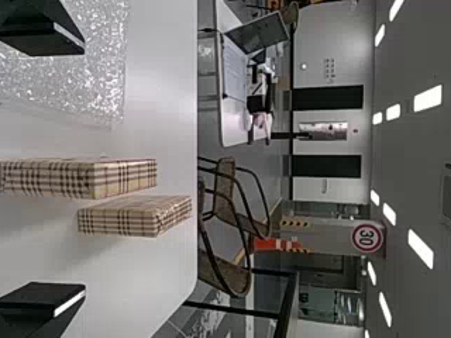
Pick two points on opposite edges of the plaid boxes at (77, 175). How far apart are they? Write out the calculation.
Actual size ~ 3.1 cm
Edge pixels: (77, 197), (78, 159)
Apparent size = sqrt((78 - 77)**2 + (197 - 159)**2) = 38 px
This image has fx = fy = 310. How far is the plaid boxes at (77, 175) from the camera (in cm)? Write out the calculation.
Distance from the camera = focal length * actual size / apparent size = 310 * 3.1 / 38 = 25.3 cm
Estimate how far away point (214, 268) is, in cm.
127.3
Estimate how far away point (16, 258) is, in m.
0.290
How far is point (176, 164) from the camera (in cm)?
62.2
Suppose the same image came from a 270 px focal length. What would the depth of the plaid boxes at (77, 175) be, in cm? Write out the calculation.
Distance from the camera = focal length * actual size / apparent size = 270 * 3.1 / 38 = 22.0 cm
